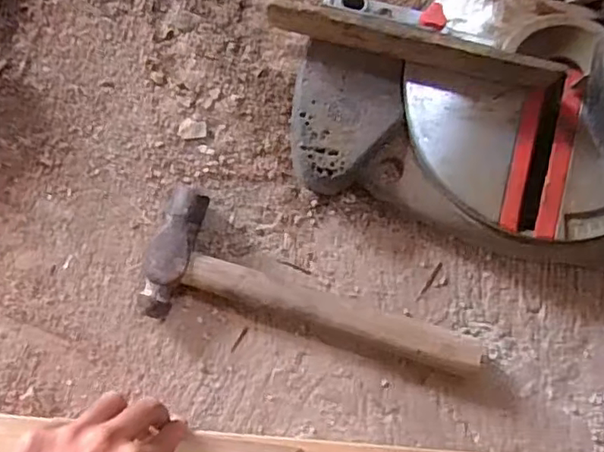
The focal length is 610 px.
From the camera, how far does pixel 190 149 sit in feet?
1.605

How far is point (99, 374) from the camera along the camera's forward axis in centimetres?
46.4

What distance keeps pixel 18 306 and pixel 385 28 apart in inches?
13.63

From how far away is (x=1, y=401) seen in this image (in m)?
0.459

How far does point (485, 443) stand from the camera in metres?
0.457

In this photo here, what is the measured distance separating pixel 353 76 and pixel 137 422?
285 mm

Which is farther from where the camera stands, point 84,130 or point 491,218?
point 84,130

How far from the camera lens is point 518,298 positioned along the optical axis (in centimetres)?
47.3

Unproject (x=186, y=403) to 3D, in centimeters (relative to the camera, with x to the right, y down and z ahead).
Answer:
(-8.7, 13.4, 45.9)

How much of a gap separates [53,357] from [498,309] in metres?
0.345

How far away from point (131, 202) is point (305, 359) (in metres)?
0.185

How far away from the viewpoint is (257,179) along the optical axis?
0.486 m

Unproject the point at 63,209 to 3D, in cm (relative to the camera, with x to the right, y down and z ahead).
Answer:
(-19.0, -1.3, 48.5)

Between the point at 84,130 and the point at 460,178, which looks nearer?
the point at 460,178

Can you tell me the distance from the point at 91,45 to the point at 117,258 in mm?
180

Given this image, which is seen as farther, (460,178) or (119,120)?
(119,120)

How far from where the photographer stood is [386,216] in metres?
0.484

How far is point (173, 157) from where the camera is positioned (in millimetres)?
488

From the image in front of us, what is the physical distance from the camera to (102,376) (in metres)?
0.463

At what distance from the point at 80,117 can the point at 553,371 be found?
42.5 centimetres

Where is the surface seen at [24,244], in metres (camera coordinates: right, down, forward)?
(-0.218, 0.015, 0.479)
